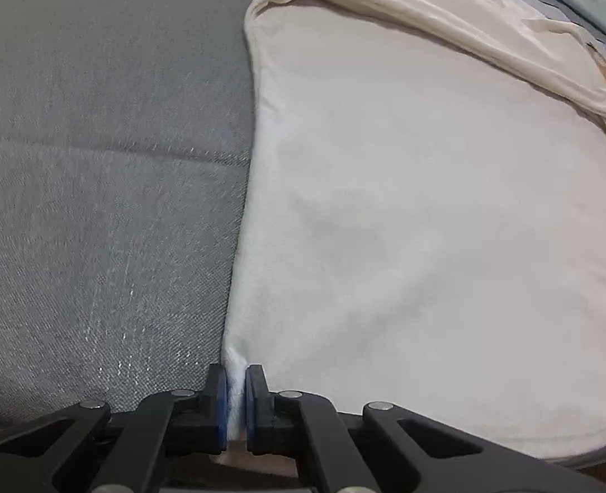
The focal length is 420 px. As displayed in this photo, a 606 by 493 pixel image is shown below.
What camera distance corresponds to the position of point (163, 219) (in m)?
0.19

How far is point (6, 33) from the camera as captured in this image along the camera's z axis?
22.1 centimetres

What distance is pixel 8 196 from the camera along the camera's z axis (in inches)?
6.86

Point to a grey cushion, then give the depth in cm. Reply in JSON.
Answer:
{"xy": [25, 168], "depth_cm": 18.3}

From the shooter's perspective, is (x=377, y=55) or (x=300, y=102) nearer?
(x=300, y=102)

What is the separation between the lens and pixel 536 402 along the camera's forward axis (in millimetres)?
207

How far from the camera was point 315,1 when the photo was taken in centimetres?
31.7

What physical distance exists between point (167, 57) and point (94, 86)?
0.05 m

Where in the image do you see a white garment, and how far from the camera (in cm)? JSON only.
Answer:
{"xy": [417, 212], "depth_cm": 23.6}

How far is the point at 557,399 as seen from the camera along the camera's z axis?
0.21m

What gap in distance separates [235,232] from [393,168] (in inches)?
4.20

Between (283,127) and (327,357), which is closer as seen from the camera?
(327,357)

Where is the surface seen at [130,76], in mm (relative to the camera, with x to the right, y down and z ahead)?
(-103, -108, 229)

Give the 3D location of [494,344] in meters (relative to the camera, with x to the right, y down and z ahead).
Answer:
(0.110, 0.053, 0.214)

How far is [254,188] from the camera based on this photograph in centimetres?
21.1

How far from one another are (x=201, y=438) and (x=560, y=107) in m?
0.47

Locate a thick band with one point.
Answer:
(427, 0)

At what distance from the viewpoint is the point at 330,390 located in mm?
169

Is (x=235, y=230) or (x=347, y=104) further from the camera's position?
(x=347, y=104)

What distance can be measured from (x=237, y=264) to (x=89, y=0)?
252 millimetres
